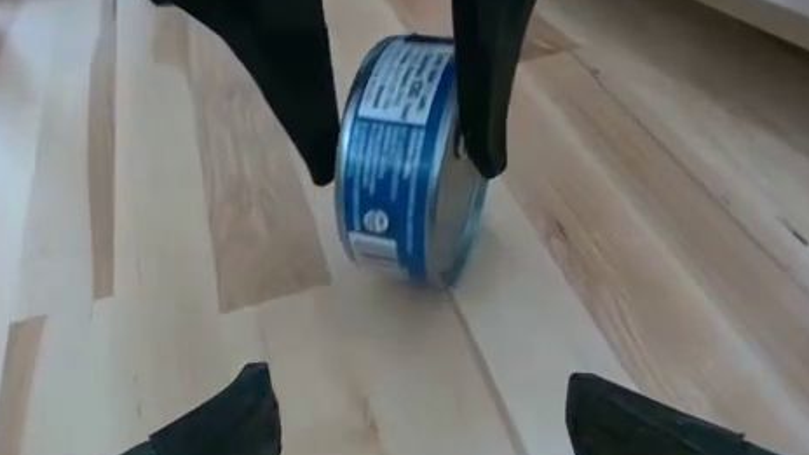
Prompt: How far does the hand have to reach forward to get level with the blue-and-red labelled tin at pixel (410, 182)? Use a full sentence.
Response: Looking down the gripper's axis, the fingertips are behind the blue-and-red labelled tin at pixel (410, 182) by 68 mm.

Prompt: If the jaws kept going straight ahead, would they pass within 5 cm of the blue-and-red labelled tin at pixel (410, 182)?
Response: yes

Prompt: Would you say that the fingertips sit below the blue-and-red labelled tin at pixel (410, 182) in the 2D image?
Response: Yes.

